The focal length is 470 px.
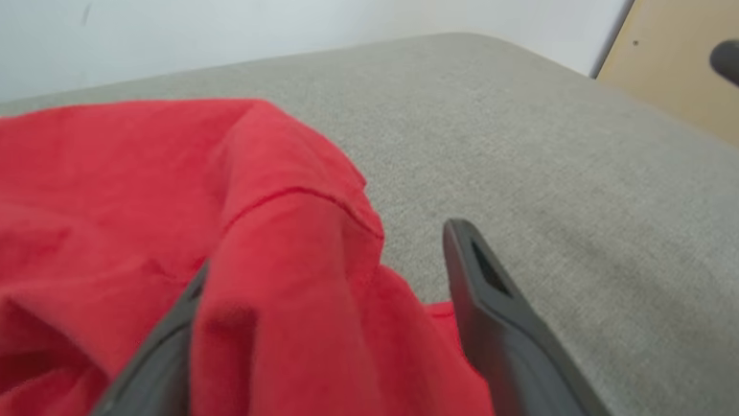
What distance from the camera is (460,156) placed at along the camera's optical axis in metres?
0.319

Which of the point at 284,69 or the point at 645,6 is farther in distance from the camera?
the point at 645,6

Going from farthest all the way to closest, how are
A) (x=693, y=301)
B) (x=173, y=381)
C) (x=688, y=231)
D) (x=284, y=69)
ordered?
1. (x=284, y=69)
2. (x=688, y=231)
3. (x=693, y=301)
4. (x=173, y=381)

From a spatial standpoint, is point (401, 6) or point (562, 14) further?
point (562, 14)

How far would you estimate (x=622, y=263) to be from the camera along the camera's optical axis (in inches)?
10.41

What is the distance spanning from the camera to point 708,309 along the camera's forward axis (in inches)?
9.86

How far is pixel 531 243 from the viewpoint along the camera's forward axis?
25.8 cm

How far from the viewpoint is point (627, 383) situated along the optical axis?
0.201 m

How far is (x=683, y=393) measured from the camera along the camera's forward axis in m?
0.205

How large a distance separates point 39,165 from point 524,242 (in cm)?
22.3

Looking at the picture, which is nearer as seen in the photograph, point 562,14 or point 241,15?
point 241,15

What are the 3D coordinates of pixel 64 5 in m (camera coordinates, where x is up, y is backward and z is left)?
(0.177, -0.381, 0.266)

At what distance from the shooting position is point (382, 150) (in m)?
0.302

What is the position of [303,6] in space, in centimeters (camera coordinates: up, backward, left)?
(25.0, -56.5, 8.2)

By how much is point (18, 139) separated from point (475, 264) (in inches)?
5.91

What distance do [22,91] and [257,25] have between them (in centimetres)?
25.3

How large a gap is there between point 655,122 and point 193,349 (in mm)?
480

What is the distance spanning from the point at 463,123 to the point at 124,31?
1.087ft

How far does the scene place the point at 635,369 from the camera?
8.18 inches

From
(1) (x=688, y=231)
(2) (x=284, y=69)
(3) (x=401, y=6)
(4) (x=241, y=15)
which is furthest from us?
(3) (x=401, y=6)

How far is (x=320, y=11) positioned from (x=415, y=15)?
0.194 m

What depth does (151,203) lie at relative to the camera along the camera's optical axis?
13.6 cm

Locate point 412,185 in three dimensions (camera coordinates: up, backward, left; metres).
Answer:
(0.014, -0.275, -0.024)
